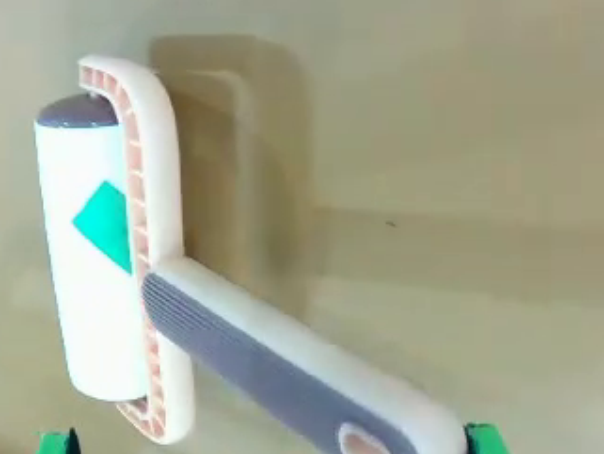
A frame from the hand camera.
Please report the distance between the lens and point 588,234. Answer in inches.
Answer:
6.2 inches
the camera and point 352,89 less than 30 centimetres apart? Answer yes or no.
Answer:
Yes
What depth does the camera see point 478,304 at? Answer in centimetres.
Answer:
17.8 centimetres
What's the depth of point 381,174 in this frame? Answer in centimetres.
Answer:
17.7 centimetres
